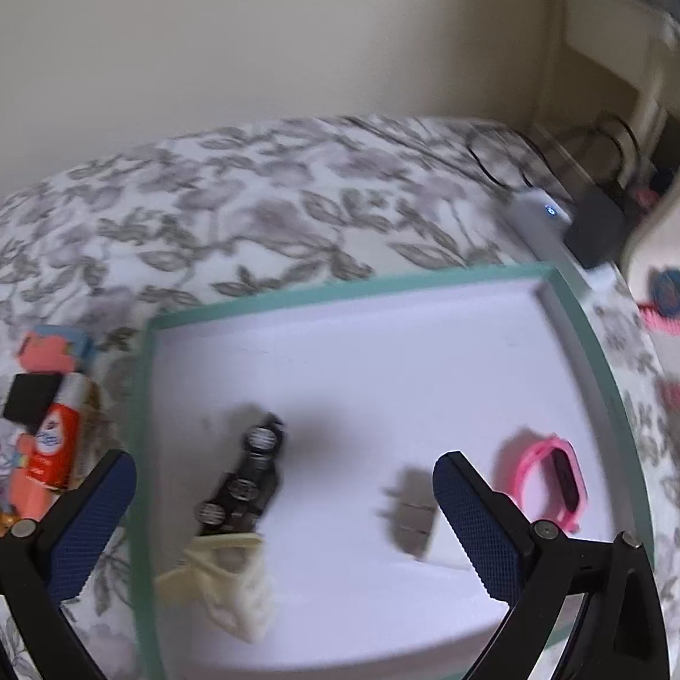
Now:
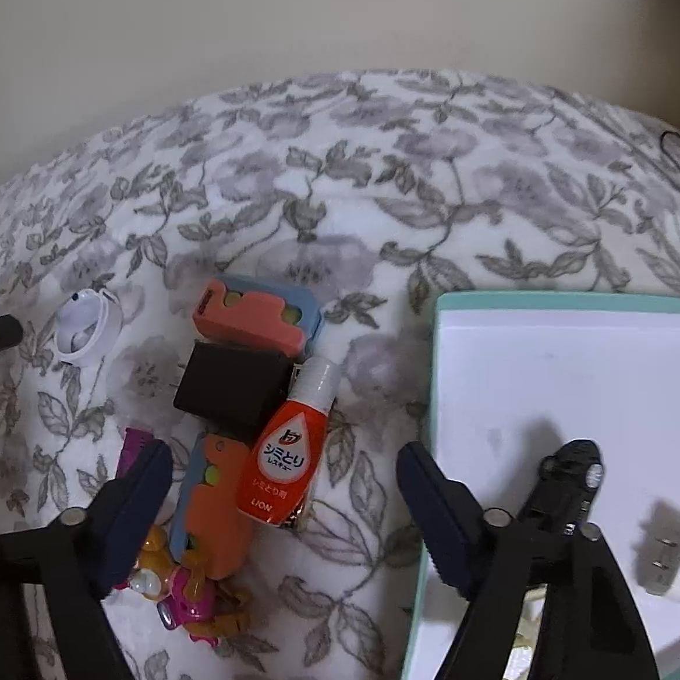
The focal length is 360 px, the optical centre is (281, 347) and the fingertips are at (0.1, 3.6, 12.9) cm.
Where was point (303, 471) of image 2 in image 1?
[61, 447]
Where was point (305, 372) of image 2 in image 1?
[64, 383]
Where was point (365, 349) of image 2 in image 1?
[120, 367]
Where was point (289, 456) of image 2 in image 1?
[51, 437]
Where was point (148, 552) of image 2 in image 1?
out of view
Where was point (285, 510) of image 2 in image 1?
[51, 473]
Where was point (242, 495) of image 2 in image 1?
[29, 467]
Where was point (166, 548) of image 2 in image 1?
out of view
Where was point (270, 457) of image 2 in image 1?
[41, 439]
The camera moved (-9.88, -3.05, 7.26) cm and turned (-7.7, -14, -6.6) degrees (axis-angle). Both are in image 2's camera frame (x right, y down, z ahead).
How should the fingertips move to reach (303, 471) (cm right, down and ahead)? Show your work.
Same point in image 1: (61, 447)
Lens distortion: too large to triangulate
Depth ~ 14.2 cm
Right of the camera ~ 0.9 cm
Down from the camera ~ 5.1 cm
From the fingertips = (right, down, depth) - fingertips = (0.9, 5.1, 14.2) - (0.1, 3.6, 12.9) = (0.8, 1.5, 1.3) cm
Would closing now pinch that exact spot? maybe
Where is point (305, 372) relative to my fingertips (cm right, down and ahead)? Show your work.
Same point in image 1: (64, 383)
Lens distortion: too large to triangulate
Depth ~ 15.8 cm
Right of the camera = (x - centre x) * depth / focal length = (305 - 281) * 15.8 / 360 = 1.1 cm
Down from the camera = (y - centre y) * depth / focal length = (372 - 347) * 15.8 / 360 = 1.1 cm
From the fingertips = (right, down, depth) - fingertips = (1.1, 1.1, 15.8) - (0.1, 3.6, 12.9) = (1.0, -2.5, 2.9) cm
Would closing now pinch that exact spot? no
